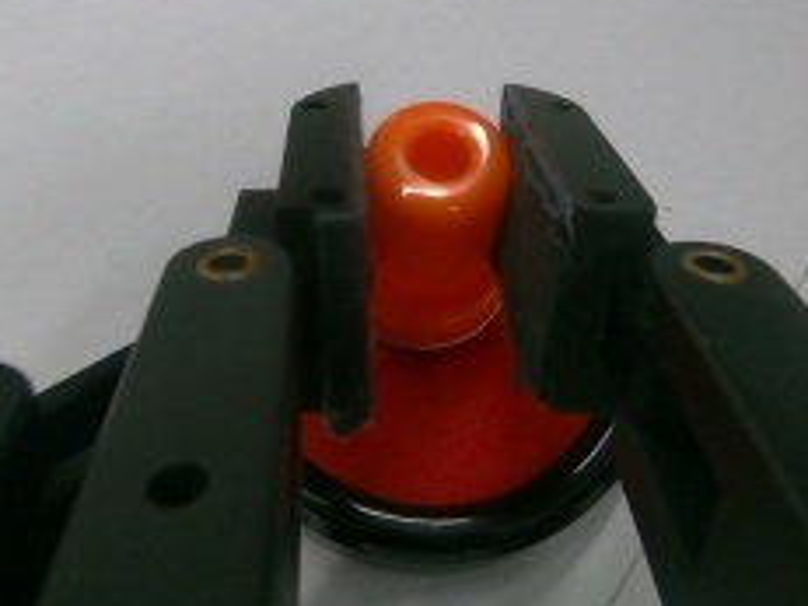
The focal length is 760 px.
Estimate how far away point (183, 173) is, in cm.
14.3
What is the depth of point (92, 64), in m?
0.158
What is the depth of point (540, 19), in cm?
16.6
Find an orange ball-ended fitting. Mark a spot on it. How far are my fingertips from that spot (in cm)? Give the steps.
Where the fingertips would meet: at (411, 195), depth ≈ 10.8 cm
Orange ball-ended fitting: at (435, 148), depth ≈ 9.7 cm
Ahead = object depth - fingertip depth = 9.7 - 10.8 = -1.1 cm
Right of the fingertips ≈ 0.3 cm
Down from the fingertips ≈ -0.5 cm
Straight-line distance = √(ahead² + right² + down²) = √((-1.1)² + 0.3² + (-0.5)²) = 1.2 cm
